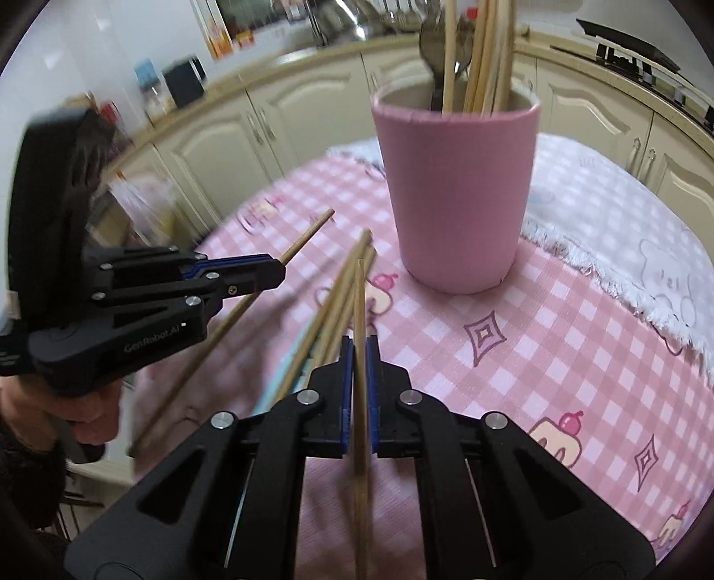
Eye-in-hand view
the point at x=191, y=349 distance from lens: 18cm
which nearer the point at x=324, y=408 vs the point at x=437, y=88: the point at x=324, y=408
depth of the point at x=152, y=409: 15cm
